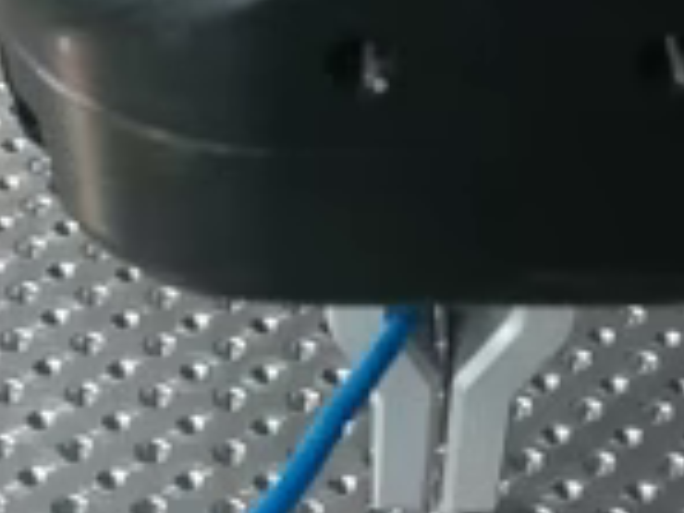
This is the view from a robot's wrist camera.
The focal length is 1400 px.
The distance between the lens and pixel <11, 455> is 35.9 centimetres.
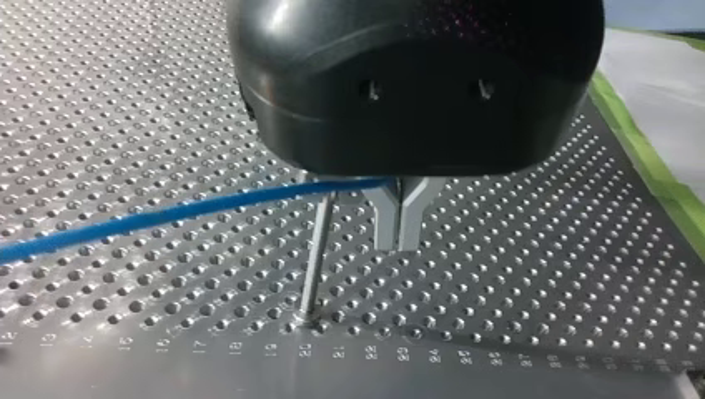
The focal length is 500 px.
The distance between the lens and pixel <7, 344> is 26.9 centimetres.
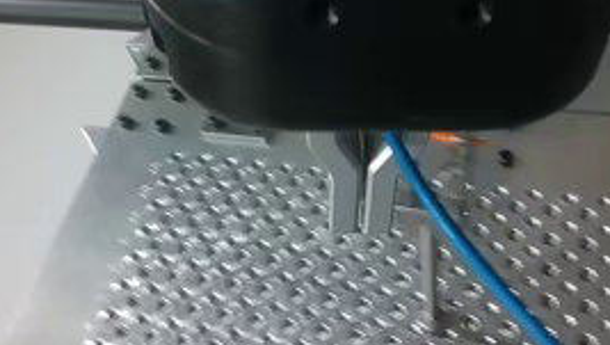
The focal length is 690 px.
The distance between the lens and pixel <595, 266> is 39.1 centimetres.
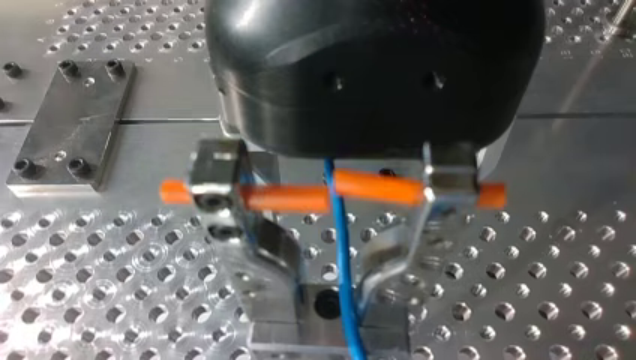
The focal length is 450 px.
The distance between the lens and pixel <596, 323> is 20.7 centimetres.
